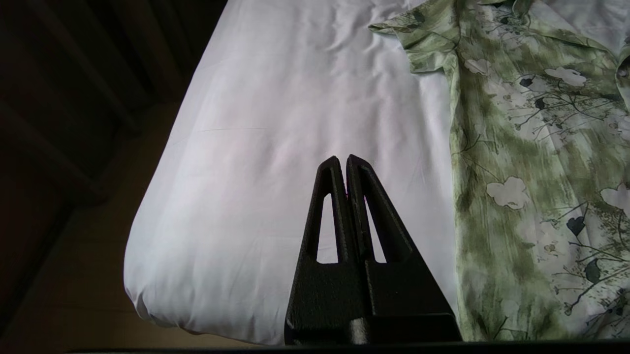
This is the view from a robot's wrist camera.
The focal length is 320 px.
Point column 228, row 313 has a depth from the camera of 29.7 cm.
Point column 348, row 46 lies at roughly 52.3 cm from the camera.
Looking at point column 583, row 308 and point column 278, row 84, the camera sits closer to point column 583, row 308.
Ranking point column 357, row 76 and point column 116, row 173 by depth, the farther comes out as point column 116, row 173.
